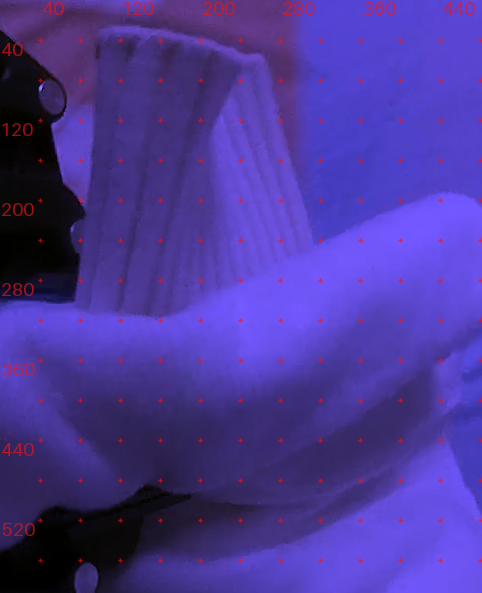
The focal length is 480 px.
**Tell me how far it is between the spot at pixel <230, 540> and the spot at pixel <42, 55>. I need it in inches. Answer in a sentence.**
They're about 6.7 inches apart.

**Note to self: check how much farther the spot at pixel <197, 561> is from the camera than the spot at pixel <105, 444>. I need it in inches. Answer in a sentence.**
The spot at pixel <197, 561> is farther by 0.8 inches.

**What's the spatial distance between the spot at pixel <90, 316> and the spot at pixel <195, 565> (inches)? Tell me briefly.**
About 2.6 inches apart.

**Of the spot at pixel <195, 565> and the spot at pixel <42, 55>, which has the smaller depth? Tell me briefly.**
Looks like the spot at pixel <195, 565>.

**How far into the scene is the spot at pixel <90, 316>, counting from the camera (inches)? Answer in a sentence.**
Its depth is about 3.3 inches.

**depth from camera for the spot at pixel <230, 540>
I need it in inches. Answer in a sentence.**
The depth is 4.4 inches.

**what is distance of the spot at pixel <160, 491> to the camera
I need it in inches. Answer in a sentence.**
I'd estimate 3.9 inches.

